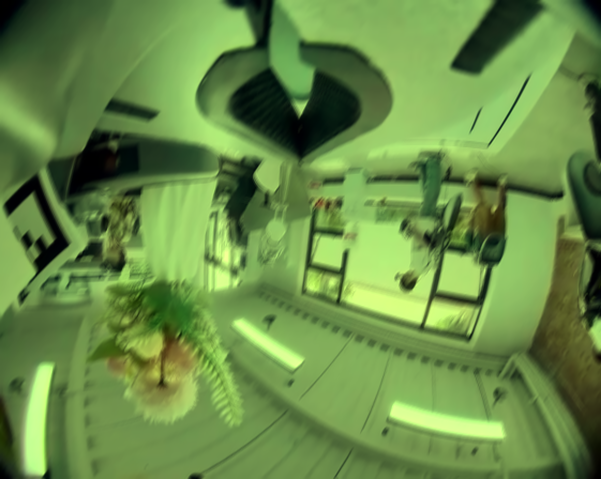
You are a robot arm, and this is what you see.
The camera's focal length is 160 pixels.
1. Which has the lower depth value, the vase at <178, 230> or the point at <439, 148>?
the vase at <178, 230>
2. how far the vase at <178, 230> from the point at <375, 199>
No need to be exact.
3.0 m
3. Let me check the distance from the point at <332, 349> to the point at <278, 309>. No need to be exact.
1.5 m
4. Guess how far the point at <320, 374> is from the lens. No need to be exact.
1.7 m
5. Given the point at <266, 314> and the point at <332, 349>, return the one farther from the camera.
the point at <266, 314>
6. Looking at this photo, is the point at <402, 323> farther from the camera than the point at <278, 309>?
nope
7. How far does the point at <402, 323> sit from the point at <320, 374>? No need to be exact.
1.8 m
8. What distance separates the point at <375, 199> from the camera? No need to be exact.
2.7 m
